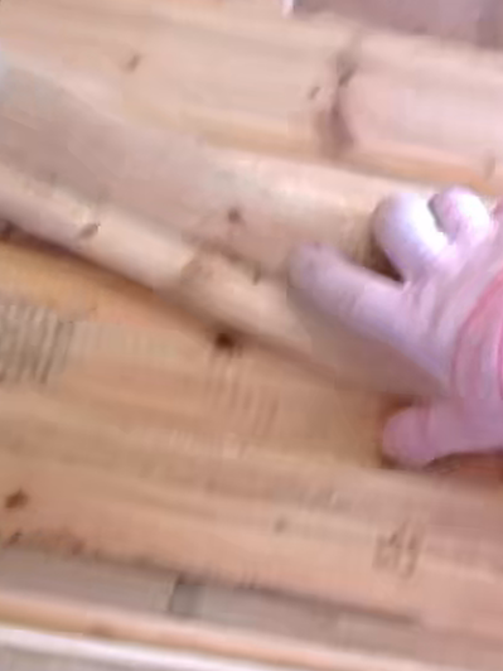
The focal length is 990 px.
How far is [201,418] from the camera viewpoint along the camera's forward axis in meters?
0.484

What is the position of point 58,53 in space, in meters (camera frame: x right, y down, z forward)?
(-0.099, -0.146, 0.525)

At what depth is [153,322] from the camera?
0.497 metres

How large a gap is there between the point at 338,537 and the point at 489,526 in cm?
7.3

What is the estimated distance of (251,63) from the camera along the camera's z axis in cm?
50.9

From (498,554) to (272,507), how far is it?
0.363 feet

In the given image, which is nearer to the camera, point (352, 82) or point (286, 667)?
point (286, 667)

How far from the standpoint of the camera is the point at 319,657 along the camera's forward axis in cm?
41.5

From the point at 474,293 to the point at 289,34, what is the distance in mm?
179

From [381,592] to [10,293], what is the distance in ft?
0.762

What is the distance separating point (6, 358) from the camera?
0.500m

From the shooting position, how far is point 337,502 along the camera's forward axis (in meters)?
0.475

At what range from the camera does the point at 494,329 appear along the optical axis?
40.9 centimetres

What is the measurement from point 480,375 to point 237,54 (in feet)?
0.706

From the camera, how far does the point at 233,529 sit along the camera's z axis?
0.479 m

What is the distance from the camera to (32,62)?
1.690ft

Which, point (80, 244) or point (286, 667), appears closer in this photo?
point (286, 667)

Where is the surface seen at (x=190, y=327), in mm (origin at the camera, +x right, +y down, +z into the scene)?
(-29, -4, 494)

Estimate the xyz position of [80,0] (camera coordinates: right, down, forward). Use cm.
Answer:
(-8.8, -17.4, 52.3)

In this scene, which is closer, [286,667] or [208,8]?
[286,667]
